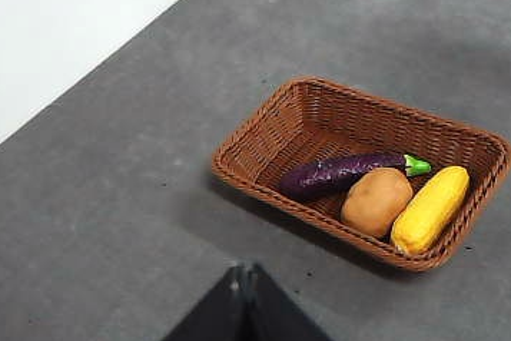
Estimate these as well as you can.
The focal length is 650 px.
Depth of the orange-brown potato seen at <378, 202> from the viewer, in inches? Its depth is about 26.0 inches.
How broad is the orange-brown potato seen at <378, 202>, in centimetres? Roughly 5.4 centimetres.
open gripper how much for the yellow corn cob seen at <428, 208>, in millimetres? Around 43 millimetres, I'd say.
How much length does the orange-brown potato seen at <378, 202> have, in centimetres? It measures roughly 7.9 centimetres.
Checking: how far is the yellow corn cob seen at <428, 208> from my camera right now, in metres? Approximately 0.642 metres.
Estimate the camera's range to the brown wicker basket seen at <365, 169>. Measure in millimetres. That's 708 millimetres.
